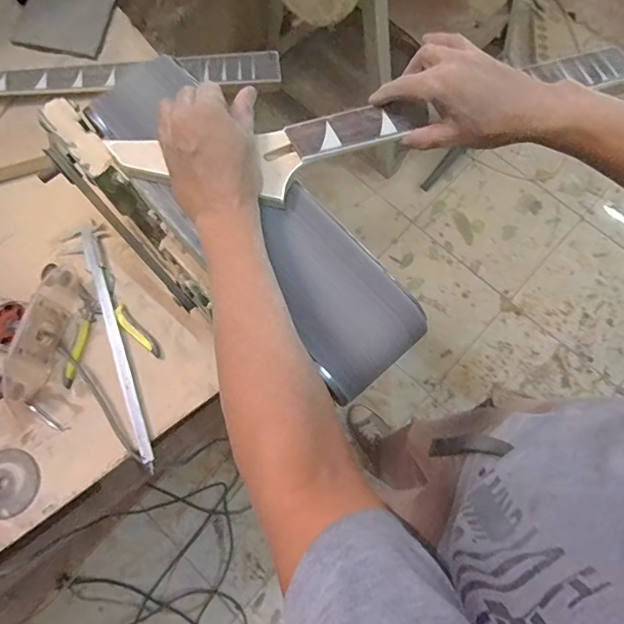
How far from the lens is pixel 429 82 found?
40.7 cm

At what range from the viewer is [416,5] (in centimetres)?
148.1

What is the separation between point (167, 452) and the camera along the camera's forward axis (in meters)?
1.295

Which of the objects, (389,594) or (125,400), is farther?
(125,400)

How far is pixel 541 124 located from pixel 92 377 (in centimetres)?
62.4

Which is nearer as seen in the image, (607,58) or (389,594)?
(389,594)

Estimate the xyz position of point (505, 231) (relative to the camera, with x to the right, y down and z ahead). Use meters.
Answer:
(0.625, -0.259, 1.465)

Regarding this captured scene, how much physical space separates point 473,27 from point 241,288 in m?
1.710

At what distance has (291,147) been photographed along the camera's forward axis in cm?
43.2

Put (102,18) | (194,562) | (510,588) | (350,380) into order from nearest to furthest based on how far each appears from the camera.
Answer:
(510,588)
(350,380)
(102,18)
(194,562)

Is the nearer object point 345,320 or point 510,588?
point 510,588

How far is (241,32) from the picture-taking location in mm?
1356

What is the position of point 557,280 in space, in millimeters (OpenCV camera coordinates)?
(768, -97, 1418)

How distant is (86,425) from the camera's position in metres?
0.631

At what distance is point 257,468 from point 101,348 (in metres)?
0.478

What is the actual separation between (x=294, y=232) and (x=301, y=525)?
0.854 feet

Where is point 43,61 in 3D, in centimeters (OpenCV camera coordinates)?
(-46.9, -43.7, 78.1)

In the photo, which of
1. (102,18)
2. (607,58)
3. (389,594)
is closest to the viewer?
(389,594)

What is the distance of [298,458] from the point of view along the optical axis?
0.872 feet

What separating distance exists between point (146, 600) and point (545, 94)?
1.395 meters

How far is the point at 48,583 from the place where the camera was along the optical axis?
1.155 m

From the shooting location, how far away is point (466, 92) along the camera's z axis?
1.313 ft

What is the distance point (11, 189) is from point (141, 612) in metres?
1.083
